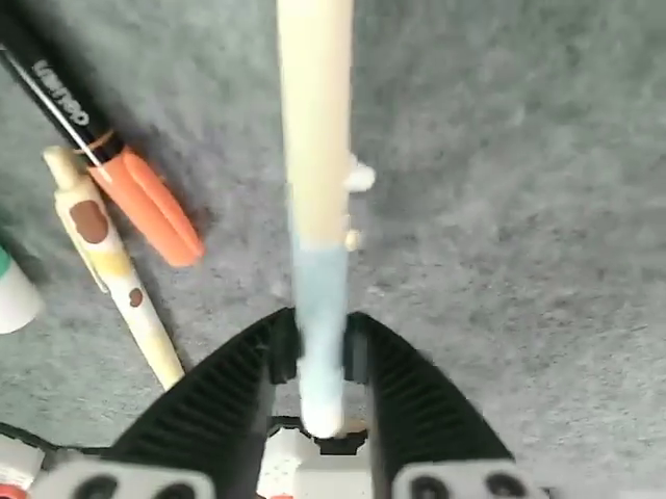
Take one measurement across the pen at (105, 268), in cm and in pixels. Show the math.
Real size ≈ 1.4 cm
Endpoints: (92, 276), (128, 257)
Apparent size = √((128 - 92)² + (276 - 257)²) = 41 px
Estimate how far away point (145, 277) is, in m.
0.164
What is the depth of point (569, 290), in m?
0.165
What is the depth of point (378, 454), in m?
0.086
